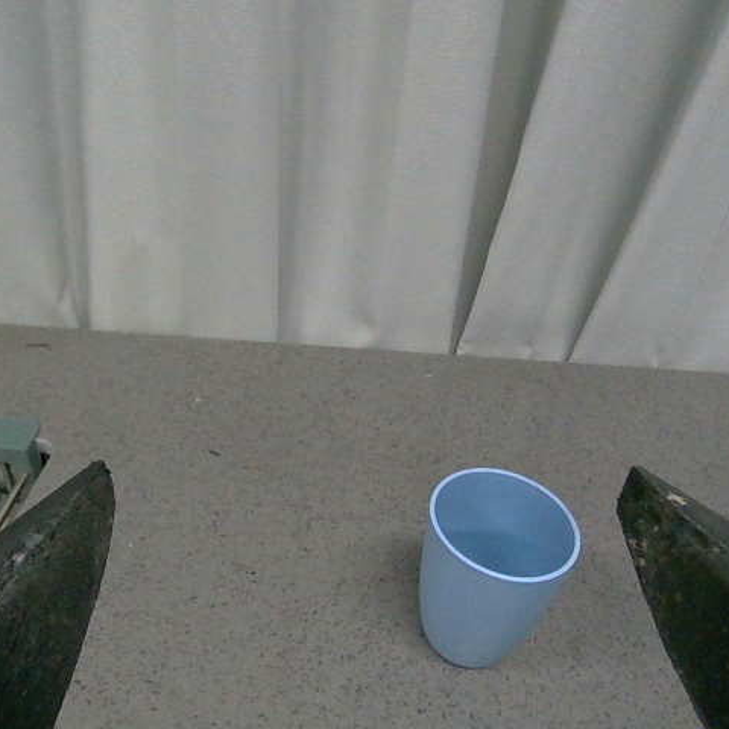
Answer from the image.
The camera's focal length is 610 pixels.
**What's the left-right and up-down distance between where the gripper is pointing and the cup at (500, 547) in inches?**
4.4 to the right, 8.3 down

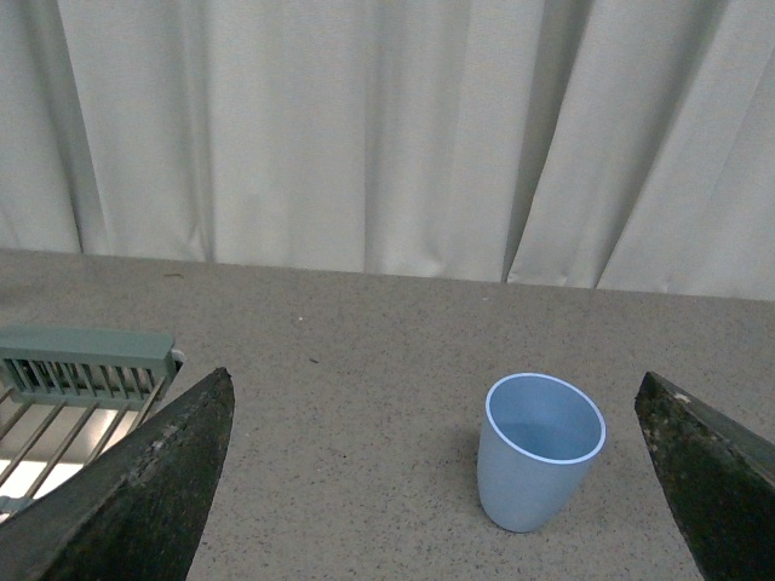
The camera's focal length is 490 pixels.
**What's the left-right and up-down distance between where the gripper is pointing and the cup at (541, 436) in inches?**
4.4 to the right, 8.3 down

